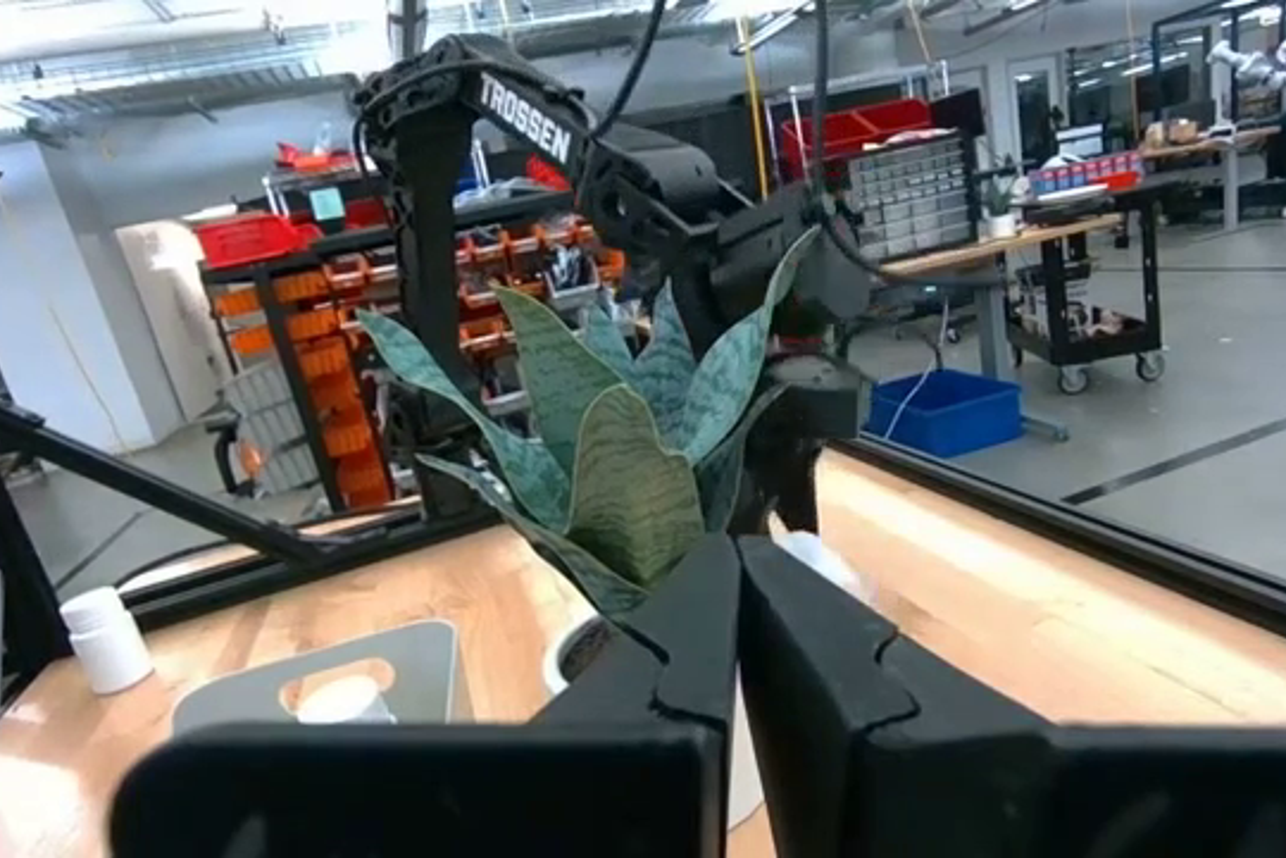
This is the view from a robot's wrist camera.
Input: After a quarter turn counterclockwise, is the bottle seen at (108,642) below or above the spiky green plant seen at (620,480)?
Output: below
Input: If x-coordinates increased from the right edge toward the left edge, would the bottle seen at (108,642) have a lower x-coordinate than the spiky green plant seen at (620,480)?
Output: no
